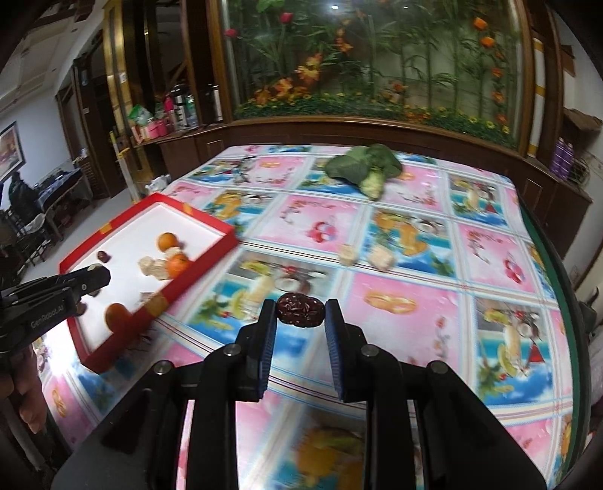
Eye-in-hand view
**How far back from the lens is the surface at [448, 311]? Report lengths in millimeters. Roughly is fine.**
192

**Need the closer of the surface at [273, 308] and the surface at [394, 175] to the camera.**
surface at [273, 308]

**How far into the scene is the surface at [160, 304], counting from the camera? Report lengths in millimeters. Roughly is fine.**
214

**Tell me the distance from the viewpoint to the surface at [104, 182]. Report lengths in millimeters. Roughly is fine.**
2487

